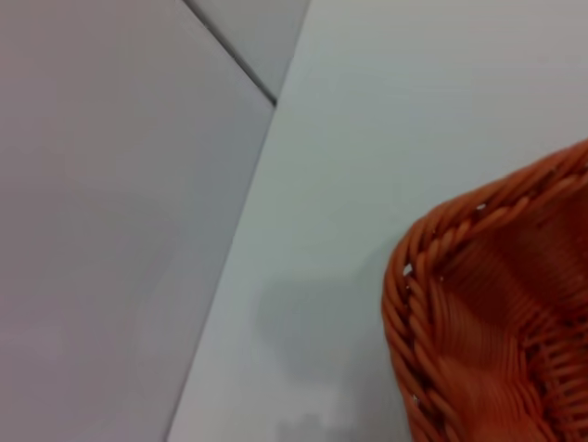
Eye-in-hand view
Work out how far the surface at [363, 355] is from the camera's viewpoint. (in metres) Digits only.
0.303
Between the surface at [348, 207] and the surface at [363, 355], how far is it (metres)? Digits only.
0.085
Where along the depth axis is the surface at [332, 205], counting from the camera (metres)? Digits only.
0.337
